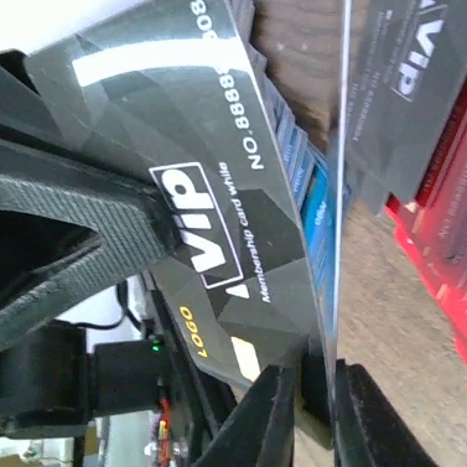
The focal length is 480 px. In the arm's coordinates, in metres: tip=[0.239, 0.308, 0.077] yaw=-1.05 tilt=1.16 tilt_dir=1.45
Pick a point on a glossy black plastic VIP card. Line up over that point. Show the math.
Glossy black plastic VIP card: at (151, 93)
Going straight down, the gripper lands at: (313, 392)
Gap right in the image ≈ 0.004 m
Gap up in the image ≈ 0.054 m
Image right, in the arm's axes = (cos(yaw), sin(yaw)) = (cos(-1.05), sin(-1.05)) = (0.498, -0.867)
Image up, in the arm's axes = (-sin(yaw), cos(yaw)) = (0.867, 0.498)
Move = gap right × image right + gap up × image up = 0.004 × (0.498, -0.867) + 0.054 × (0.867, 0.498) = (0.049, 0.023) m
Target = tip + move = (0.239, 0.308) + (0.049, 0.023) = (0.288, 0.331) m
Distance to move = √(0.049² + 0.023²) = 0.054 m
Lined up already (within 0.02 m)? 0.054 ≥ 0.02, so no
